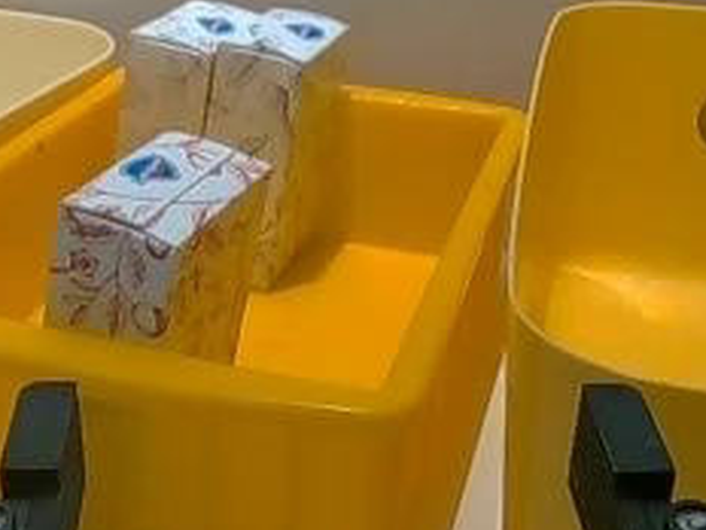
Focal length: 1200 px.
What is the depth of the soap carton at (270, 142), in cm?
47.1
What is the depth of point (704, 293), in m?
0.487
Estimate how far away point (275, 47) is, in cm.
44.5
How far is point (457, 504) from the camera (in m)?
0.357
